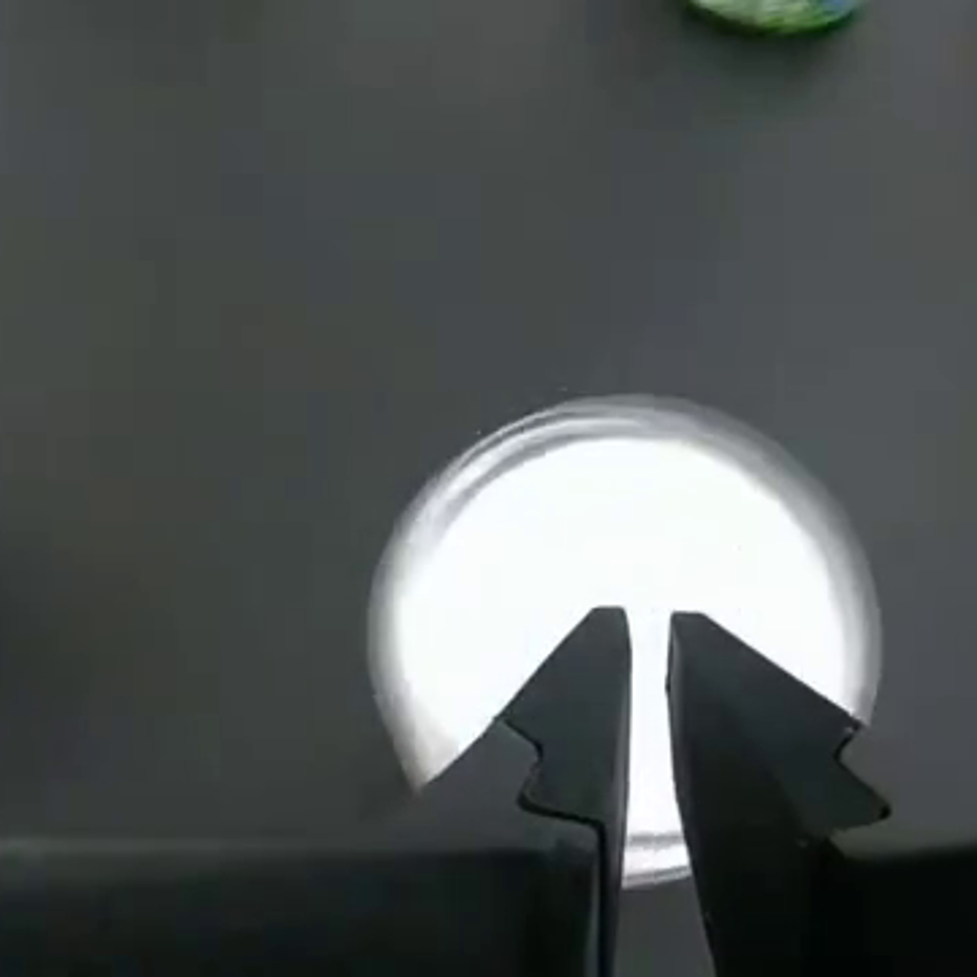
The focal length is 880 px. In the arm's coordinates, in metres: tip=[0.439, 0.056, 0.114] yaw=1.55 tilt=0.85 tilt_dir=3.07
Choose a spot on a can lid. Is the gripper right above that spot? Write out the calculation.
Can lid: at (622, 582)
Going straight down, the gripper lands at: (586, 796)
Gap right in the image ≈ 0.000 m
Gap up in the image ≈ 0.025 m
Image right, in the arm's axes = (cos(yaw), sin(yaw)) = (cos(1.55), sin(1.55)) = (0.021, 1.000)
Image up, in the arm's axes = (-sin(yaw), cos(yaw)) = (-1.000, 0.021)
Move = gap right · image right + gap up · image up = 0.000 · (0.021, 1.000) + 0.025 · (-1.000, 0.021) = (-0.025, 0.001) m
New position = tip + move = (0.439, 0.056) + (-0.025, 0.001) = (0.414, 0.057) m
Distance to move = √((-0.025)² + 0.001²) = 0.025 m
Lined up (within 0.02 m)? 0.025 ≥ 0.02, so no
